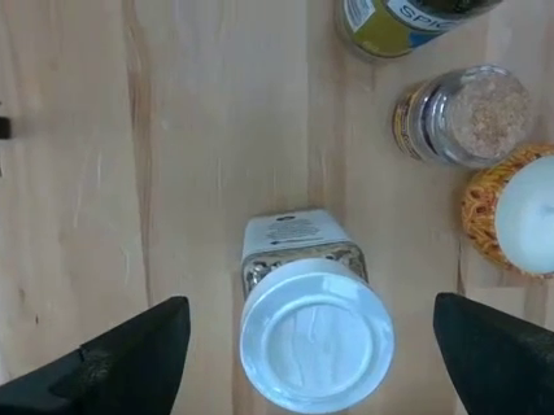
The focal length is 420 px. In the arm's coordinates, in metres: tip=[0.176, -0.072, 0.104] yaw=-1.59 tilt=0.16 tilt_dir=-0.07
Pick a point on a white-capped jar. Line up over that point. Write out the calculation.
White-capped jar: pixel (314, 323)
Where the gripper would land: (306, 305)
Gap right in the picture ≈ 0.002 m
Gap up in the picture ≈ -0.005 m
Picture right, in the arm's axes = (cos(yaw), sin(yaw)) = (cos(-1.59), sin(-1.59)) = (-0.019, -1.000)
Picture up, in the arm's axes = (-sin(yaw), cos(yaw)) = (1.000, -0.019)
Move = gap right · picture right + gap up · picture up = 0.002 · (-0.019, -1.000) + (-0.005) · (1.000, -0.019) = (-0.005, -0.002) m
New position = tip + move = (0.176, -0.072) + (-0.005, -0.002) = (0.171, -0.074) m
Distance to move = √((-0.005)² + (-0.002)²) = 0.005 m
Lined up already (within 0.02 m)? 0.005 < 0.02, so yes
